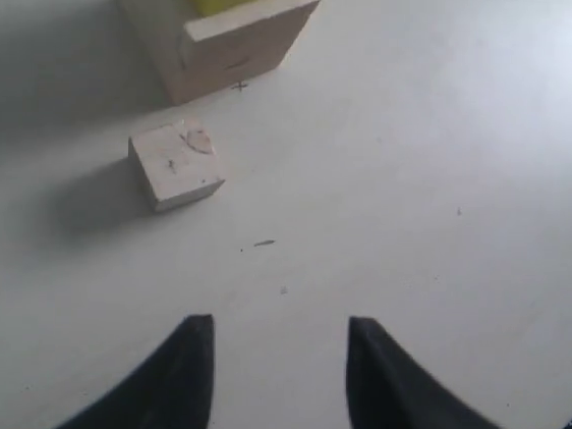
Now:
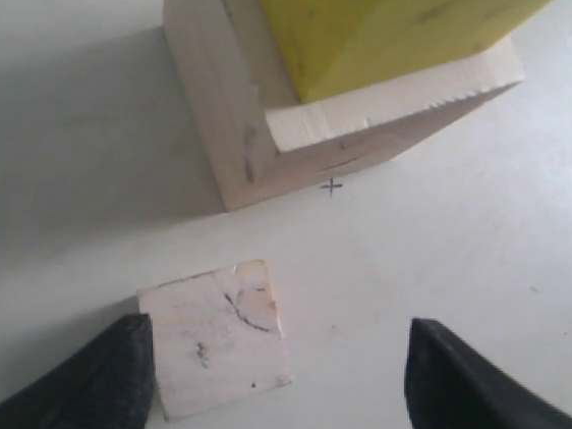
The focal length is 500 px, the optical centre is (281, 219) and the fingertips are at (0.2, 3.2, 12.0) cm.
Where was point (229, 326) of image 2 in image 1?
[185, 151]
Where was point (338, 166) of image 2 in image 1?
[238, 66]
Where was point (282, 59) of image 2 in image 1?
out of view
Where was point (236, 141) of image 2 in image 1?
[172, 49]
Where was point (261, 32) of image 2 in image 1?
out of view
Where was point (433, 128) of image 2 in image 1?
[287, 37]
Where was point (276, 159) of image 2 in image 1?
[193, 47]
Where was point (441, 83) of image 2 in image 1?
[273, 3]
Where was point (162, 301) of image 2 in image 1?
[145, 139]
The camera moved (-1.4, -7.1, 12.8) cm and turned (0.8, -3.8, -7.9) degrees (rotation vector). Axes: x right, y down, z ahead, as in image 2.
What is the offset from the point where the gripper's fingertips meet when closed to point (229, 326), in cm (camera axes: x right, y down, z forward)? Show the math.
In image 1: (185, 151)
Lens distortion: small
With the camera's turn undone = (185, 151) rotated by (-0.8, 3.8, 7.9) degrees = (229, 149)
Parallax in y = 149 - 326 = -177 px
Pixels from centre = 149 - 219 = -70 px
Depth = (focal length * move down - pixels from centre * move ahead) / parallax = (500 * (-7.1) - (-70) * 12.8) / (-177) = (-3550 - (-896)) / (-177) = -2654 / (-177) = 15.0 cm
Right of the camera = (x - centre x) * depth / focal length = (229 - 281) * 15.0 / 500 = -1.6 cm
Down from the camera = (y - centre y) * depth / focal length = (326 - 219) * 15.0 / 500 = 3.2 cm
From the fingertips = (right, down, depth) - fingertips = (-1.6, 3.2, 15.0) - (0.2, 3.2, 12.0) = (-1.8, 0.0, 3.0) cm
Between the fingers? no
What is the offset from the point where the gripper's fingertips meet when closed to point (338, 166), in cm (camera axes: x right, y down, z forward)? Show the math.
In image 1: (238, 66)
Lens distortion: small
With the camera's turn undone = (238, 66) rotated by (-0.8, 3.8, 7.9) degrees = (292, 72)
Parallax in y = 72 - 166 = -94 px
Pixels from centre = 72 - 219 = -147 px
Depth = (focal length * move down - pixels from centre * move ahead) / parallax = (500 * (-7.1) - (-147) * 12.8) / (-94) = (-3550 - (-1881.6)) / (-94) = -1668.4 / (-94) = 17.7 cm
Right of the camera = (x - centre x) * depth / focal length = (338 - 281) * 17.7 / 500 = 2.0 cm
Down from the camera = (y - centre y) * depth / focal length = (166 - 219) * 17.7 / 500 = -1.9 cm
From the fingertips = (right, down, depth) - fingertips = (2.0, -1.9, 17.7) - (0.2, 3.2, 12.0) = (1.8, -5.1, 5.7) cm
Between the fingers? no
